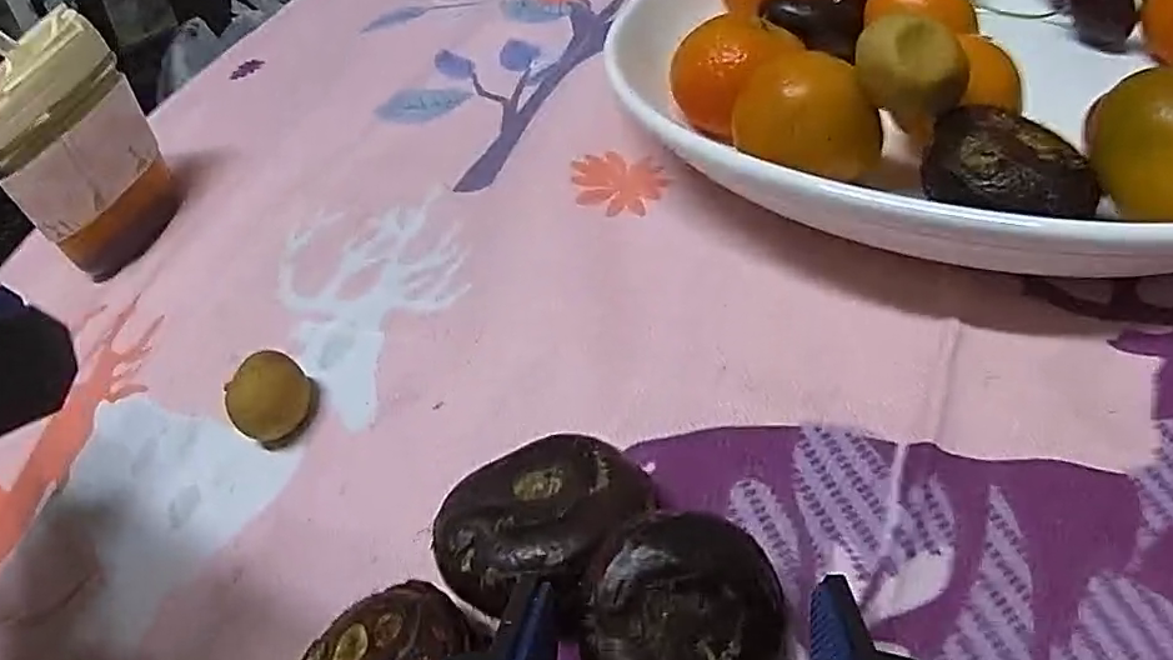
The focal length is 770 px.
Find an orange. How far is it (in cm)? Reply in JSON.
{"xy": [718, 55], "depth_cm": 20.1}
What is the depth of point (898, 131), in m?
0.197
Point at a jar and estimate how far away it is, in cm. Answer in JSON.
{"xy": [53, 124], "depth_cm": 23.0}
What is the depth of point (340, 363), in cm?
20.6
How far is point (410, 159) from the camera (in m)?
0.274
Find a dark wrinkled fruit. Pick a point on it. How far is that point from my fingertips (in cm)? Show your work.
Where the fingertips would meet: at (692, 615), depth ≈ 12.9 cm
Dark wrinkled fruit: at (683, 631), depth ≈ 11.3 cm
Forward = object depth - fingertip depth = 11.3 - 12.9 = -1.6 cm
Right of the fingertips ≈ -0.1 cm
Down from the fingertips ≈ -0.2 cm
Total distance = √(forward² + right² + down²) = √((-1.6)² + (-0.1)² + (-0.2)²) = 1.6 cm
